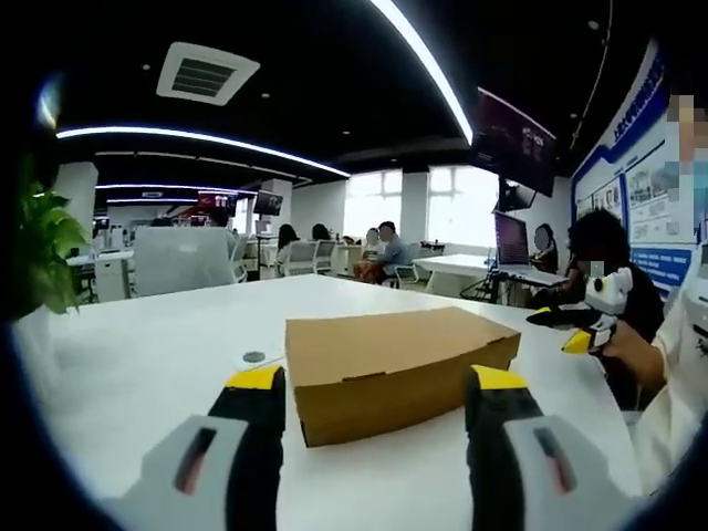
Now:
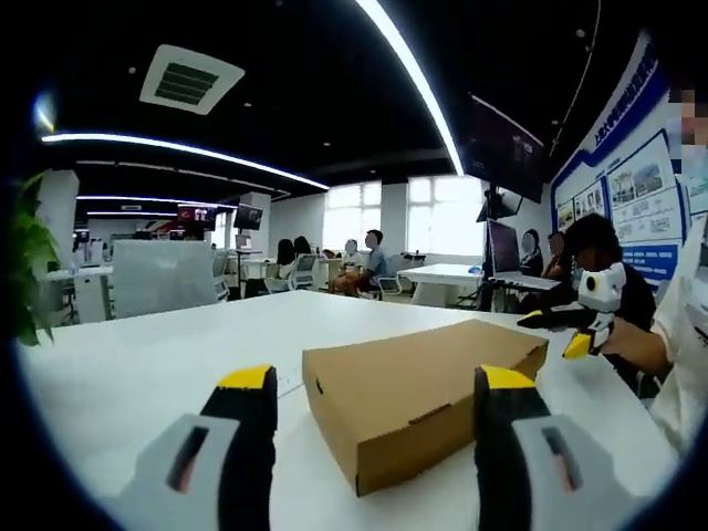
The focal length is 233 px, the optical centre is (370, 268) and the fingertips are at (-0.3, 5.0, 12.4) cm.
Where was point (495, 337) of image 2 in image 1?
[468, 324]
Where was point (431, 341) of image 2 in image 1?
[406, 321]
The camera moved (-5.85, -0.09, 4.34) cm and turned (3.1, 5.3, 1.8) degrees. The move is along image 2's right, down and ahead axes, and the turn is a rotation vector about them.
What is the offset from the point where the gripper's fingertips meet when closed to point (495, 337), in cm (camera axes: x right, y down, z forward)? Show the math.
Same point in image 1: (468, 324)
Lens distortion: too large to triangulate
Depth by eye ≈ 28.6 cm
Right of the camera ≈ 17.6 cm
Down from the camera ≈ 9.8 cm
Offset = (right, down, depth) - fingertips = (17.6, 9.8, 28.6) - (-0.3, 5.0, 12.4) = (17.9, 4.8, 16.2) cm
Would closing now pinch that exact spot? no
